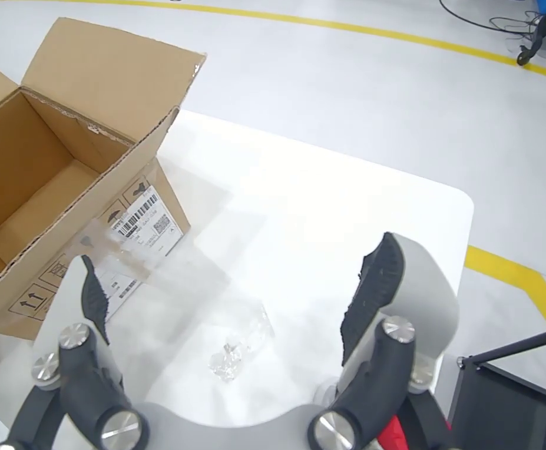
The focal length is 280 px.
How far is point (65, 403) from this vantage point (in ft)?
0.19

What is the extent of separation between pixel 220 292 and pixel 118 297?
13.9 centimetres

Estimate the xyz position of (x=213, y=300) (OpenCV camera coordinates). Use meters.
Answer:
(-0.085, 0.104, 0.380)

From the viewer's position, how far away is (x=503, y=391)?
0.81m

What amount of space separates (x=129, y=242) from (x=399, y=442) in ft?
1.04

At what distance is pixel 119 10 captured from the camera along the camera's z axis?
218.0cm

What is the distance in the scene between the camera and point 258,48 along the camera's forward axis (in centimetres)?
183.9

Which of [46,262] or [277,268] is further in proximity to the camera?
[277,268]

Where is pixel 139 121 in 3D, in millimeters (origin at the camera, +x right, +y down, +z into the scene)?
(-149, -116, 300)

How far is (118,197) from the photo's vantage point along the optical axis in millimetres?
274

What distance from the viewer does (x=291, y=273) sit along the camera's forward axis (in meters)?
0.40

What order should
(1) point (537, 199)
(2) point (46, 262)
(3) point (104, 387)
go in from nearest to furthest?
(3) point (104, 387)
(2) point (46, 262)
(1) point (537, 199)

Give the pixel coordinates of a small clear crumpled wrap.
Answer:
[233, 360]

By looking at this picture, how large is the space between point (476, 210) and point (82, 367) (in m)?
1.48

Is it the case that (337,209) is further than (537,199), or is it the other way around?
(537,199)

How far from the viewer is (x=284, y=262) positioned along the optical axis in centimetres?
40.6

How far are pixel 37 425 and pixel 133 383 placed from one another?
0.33 meters

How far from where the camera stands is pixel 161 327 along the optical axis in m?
0.36
